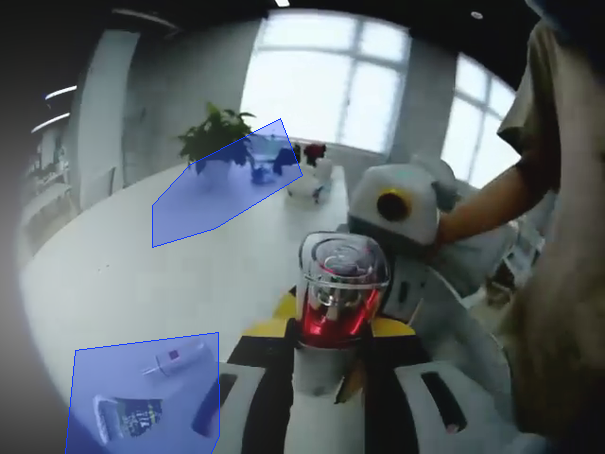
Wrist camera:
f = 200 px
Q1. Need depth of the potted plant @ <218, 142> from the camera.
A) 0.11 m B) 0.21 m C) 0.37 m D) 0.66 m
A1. D) 0.66 m

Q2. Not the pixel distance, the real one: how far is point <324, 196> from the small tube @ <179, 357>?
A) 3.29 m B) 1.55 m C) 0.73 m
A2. C) 0.73 m

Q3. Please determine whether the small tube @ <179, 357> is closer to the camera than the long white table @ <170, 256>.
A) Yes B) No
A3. A) Yes

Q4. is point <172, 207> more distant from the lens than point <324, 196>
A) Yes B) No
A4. B) No

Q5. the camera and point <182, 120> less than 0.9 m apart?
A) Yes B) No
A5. B) No

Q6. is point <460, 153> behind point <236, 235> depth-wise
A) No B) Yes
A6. B) Yes

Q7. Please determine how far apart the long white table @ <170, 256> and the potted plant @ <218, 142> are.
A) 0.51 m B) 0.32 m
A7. A) 0.51 m

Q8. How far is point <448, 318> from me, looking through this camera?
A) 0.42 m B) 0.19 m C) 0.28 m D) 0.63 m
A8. B) 0.19 m

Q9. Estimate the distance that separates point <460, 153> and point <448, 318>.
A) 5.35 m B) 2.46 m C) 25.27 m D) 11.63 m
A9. B) 2.46 m

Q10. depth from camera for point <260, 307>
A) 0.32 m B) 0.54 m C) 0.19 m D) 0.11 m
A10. A) 0.32 m

